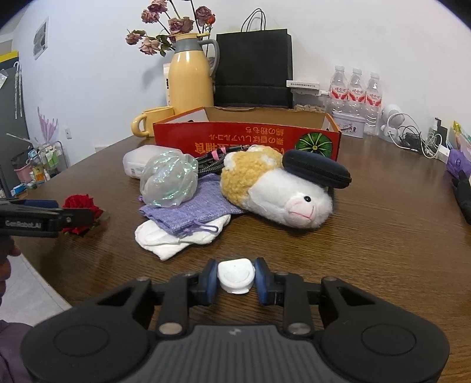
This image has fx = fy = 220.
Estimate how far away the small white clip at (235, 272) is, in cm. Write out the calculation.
Real size ≈ 2.6 cm
Edge pixels: (234, 259), (239, 294)
Apparent size = √((239 - 234)² + (294 - 259)²) = 35 px
Depth = focal length × real size / apparent size = 220 × 2.6 / 35 = 16.3 cm
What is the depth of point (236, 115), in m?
0.532
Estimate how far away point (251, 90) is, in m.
0.630
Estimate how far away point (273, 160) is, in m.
0.224
